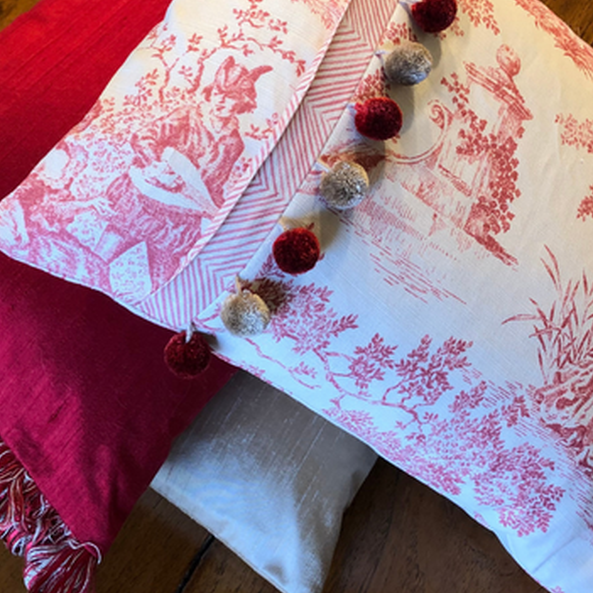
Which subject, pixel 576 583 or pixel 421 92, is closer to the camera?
pixel 421 92

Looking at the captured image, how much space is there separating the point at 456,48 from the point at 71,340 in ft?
1.18

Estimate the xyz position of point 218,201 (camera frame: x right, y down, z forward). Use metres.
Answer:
(-0.05, -0.06, 0.54)

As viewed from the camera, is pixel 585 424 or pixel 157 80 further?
pixel 585 424

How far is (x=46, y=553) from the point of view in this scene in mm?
703

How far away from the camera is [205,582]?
82cm

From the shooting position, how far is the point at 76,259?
0.55 metres

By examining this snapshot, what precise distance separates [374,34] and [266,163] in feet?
0.43

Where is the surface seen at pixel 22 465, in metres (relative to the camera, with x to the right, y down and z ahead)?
(-0.23, 0.14, 0.70)

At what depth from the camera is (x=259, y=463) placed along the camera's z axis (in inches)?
30.4

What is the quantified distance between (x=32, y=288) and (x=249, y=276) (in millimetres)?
176

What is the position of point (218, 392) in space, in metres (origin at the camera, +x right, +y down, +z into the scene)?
(-0.07, 0.09, 0.79)

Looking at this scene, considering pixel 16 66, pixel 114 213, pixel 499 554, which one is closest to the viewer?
pixel 114 213

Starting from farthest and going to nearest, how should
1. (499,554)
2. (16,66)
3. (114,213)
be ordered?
(499,554), (16,66), (114,213)

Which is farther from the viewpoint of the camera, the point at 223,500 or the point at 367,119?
the point at 223,500

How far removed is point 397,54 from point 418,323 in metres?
0.19

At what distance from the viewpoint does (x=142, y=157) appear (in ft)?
1.77

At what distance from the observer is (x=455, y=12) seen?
620 millimetres

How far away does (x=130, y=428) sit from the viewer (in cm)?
66

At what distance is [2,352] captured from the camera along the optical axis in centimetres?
63

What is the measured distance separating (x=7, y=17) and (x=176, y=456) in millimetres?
540

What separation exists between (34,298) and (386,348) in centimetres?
26

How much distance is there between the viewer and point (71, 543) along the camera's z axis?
2.32 ft
